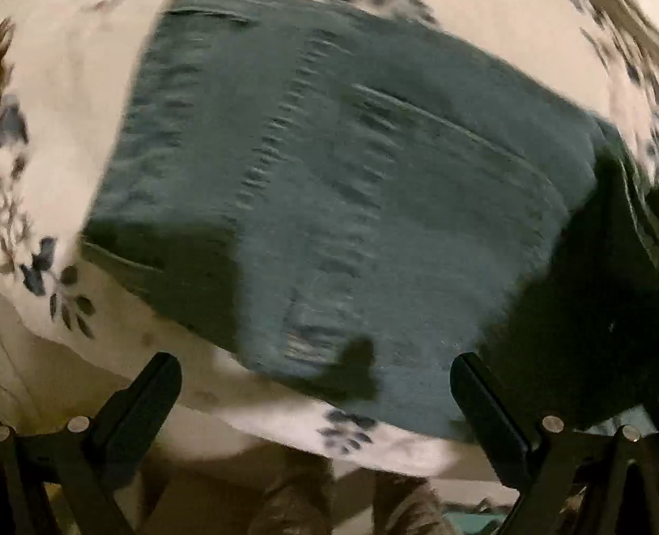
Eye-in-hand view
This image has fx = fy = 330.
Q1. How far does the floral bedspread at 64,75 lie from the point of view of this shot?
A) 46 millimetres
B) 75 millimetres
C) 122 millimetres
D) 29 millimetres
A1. C)

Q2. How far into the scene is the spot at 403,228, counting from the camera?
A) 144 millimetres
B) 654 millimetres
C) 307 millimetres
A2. A)

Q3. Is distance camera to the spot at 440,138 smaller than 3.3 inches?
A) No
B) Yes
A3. A)

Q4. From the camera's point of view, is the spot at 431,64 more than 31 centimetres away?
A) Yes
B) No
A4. B)

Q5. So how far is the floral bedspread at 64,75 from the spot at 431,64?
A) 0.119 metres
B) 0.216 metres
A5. B)

